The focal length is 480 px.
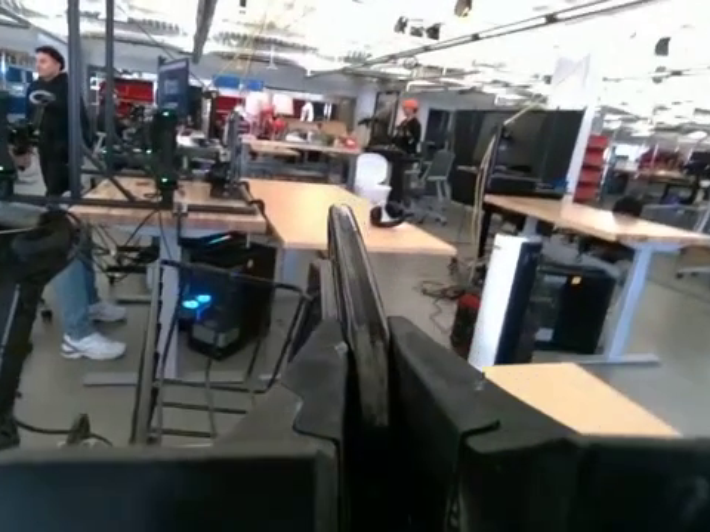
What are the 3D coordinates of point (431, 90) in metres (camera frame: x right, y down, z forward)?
(0.770, -1.800, 5.006)

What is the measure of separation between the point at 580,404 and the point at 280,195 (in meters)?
2.074

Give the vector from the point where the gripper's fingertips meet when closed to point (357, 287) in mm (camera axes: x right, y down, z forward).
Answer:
(-1, -13, 1)

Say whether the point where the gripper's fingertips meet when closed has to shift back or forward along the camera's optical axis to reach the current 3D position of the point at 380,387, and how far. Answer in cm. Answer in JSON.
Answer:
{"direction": "back", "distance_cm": 2.2}

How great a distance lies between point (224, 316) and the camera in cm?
250.4

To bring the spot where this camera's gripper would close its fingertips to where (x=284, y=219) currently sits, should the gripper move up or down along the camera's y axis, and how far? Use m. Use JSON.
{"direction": "up", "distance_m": 0.234}

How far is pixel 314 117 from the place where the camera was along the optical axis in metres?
4.755

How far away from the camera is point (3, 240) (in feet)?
1.549

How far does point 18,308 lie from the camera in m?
0.491

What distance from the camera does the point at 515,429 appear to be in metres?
0.062

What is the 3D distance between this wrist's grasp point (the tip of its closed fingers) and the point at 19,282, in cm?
52.5

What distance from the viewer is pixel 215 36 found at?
4.548 m

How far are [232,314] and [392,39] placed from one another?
11.853 feet

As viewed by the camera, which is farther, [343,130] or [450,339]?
[343,130]

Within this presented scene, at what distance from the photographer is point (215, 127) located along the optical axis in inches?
146.90

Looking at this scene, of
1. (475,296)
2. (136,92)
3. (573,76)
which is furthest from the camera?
(573,76)

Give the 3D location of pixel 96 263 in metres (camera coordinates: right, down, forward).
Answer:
(-1.467, -0.012, 2.612)

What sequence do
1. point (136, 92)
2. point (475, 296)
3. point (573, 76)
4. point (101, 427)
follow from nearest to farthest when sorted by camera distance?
point (101, 427)
point (475, 296)
point (136, 92)
point (573, 76)

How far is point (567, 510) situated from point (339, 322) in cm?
6.4

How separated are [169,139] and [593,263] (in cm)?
247.5

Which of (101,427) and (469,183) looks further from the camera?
(469,183)

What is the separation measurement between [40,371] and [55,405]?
31.4cm

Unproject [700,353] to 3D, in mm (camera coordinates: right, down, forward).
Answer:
(2125, 545, 3131)

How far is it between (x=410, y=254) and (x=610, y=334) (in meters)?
1.544

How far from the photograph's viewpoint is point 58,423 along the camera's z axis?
1.827 metres

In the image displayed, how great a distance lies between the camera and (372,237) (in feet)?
7.040

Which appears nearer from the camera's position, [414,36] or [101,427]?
[101,427]
